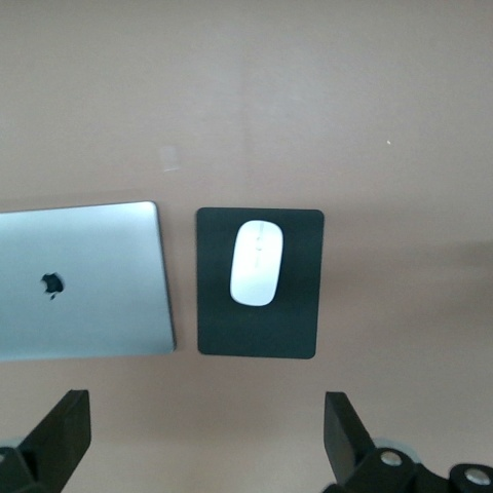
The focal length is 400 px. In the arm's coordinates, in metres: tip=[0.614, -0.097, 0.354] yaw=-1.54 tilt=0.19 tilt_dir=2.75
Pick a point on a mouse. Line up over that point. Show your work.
Mouse: pixel (258, 243)
Going straight down, the gripper lands at: (246, 226)
Offset right in the image ≈ 0.014 m
Offset up in the image ≈ -0.022 m
Image right, in the arm's axes = (cos(yaw), sin(yaw)) = (cos(-1.54), sin(-1.54)) = (0.031, -1.000)
Image up, in the arm's axes = (-sin(yaw), cos(yaw)) = (1.000, 0.031)
Move = offset right * image right + offset up * image up = 0.014 * (0.031, -1.000) + (-0.022) * (1.000, 0.031) = (-0.022, -0.015) m
Goal = tip + move = (0.614, -0.097) + (-0.022, -0.015) = (0.592, -0.112) m
Distance to move = sqrt((-0.022)^2 + (-0.015)^2) = 0.027 m
Lined up already (within 0.02 m)? 0.027 >= 0.02, so no
